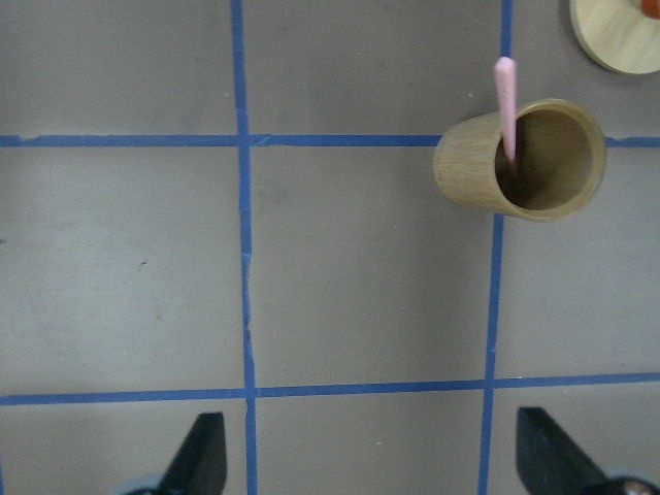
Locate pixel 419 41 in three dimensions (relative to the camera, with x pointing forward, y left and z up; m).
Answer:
(0.423, -0.077, 0.182)

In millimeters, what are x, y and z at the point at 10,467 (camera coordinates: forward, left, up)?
(459, 310, -213)

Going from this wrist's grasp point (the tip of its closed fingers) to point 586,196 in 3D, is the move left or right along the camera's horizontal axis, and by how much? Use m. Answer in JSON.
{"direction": "right", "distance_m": 0.165}

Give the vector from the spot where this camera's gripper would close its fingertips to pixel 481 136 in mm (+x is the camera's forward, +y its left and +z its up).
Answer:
(180, -94, 136)

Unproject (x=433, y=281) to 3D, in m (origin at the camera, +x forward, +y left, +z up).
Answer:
(0.462, -0.098, -0.032)

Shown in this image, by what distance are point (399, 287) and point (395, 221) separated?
0.064 meters

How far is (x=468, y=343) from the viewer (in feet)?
1.562

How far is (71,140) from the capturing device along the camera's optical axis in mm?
413

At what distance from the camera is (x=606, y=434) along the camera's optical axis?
0.508m

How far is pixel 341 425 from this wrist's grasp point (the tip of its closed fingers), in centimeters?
34.2

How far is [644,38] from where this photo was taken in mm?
423

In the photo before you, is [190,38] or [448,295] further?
[448,295]

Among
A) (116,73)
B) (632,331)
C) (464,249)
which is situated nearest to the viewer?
(116,73)

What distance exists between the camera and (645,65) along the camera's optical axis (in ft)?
1.408

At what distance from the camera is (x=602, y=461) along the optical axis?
0.513m

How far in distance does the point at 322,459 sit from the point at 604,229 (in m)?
0.361

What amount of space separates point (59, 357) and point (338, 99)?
1.146 ft

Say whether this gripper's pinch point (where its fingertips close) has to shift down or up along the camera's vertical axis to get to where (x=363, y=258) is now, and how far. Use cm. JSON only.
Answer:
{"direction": "up", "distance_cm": 4.8}

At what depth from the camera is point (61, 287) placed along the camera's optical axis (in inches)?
17.06

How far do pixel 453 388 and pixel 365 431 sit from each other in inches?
3.88

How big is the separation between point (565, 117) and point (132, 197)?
13.94 inches

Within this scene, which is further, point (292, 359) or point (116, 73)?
point (292, 359)

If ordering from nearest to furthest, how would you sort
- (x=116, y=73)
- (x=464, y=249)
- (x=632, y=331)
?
1. (x=116, y=73)
2. (x=464, y=249)
3. (x=632, y=331)

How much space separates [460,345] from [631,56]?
1.010 ft

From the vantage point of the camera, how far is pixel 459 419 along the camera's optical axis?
49.0 centimetres

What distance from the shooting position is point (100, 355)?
17.60 inches
